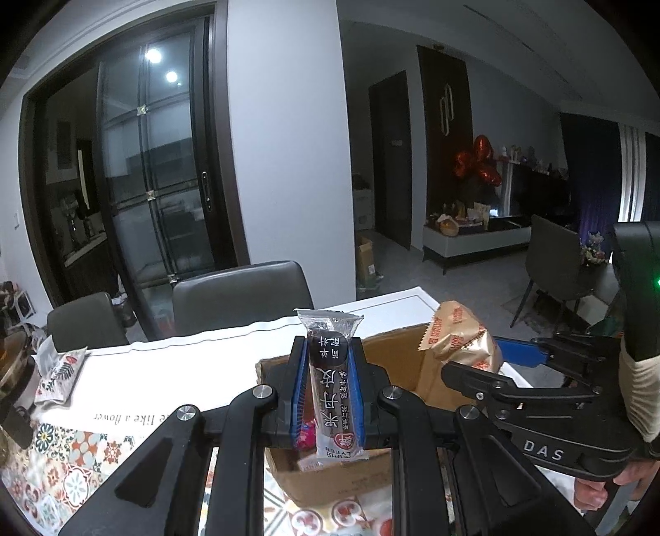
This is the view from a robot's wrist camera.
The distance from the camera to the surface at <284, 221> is 1.293 m.
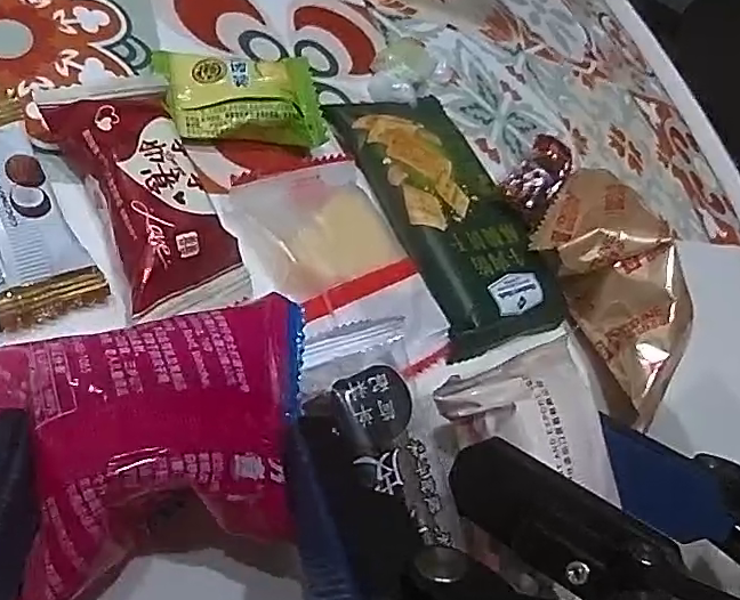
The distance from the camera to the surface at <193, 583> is 0.127 m.
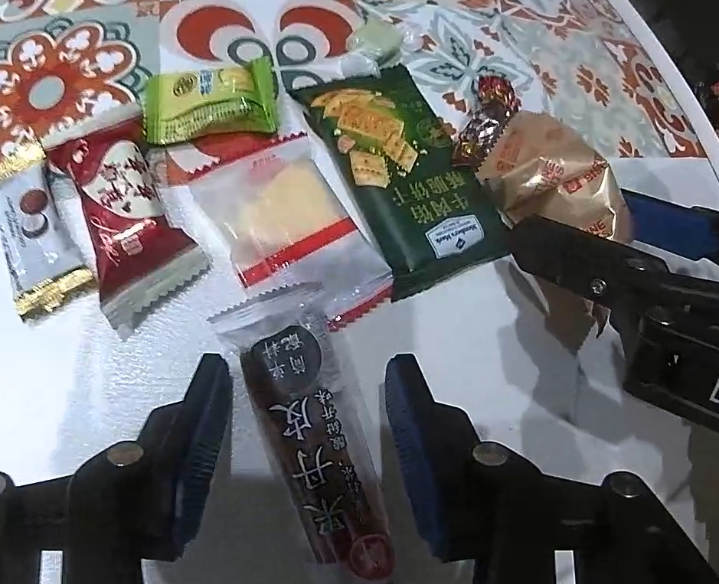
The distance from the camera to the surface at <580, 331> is 0.169 m.
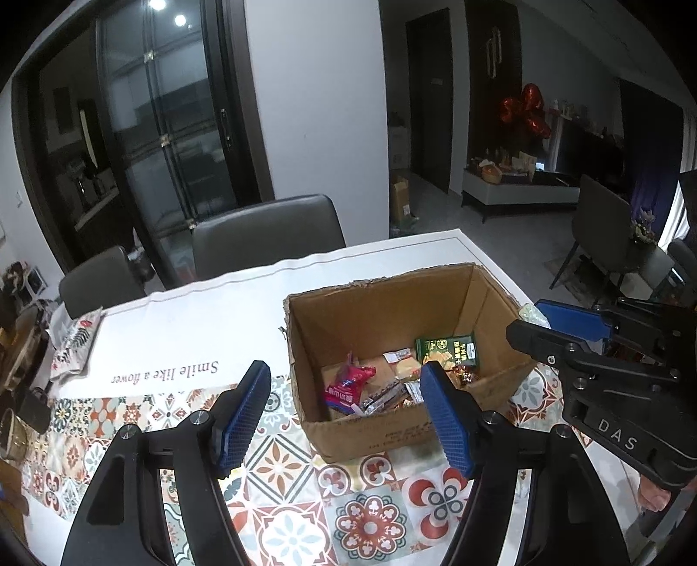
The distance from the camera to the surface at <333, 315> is 0.311 m.
